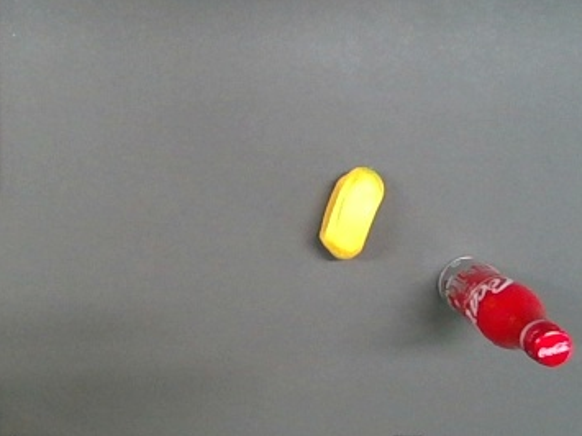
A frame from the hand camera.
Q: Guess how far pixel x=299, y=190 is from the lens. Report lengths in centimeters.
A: 58.7 centimeters
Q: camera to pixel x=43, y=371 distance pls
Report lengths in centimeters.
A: 59.1 centimeters
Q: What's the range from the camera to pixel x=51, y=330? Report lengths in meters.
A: 0.586 meters
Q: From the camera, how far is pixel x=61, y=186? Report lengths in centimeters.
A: 56.8 centimeters
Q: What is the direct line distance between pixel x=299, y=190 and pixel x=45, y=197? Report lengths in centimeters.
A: 23.5 centimeters
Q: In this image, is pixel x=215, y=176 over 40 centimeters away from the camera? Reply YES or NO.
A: YES
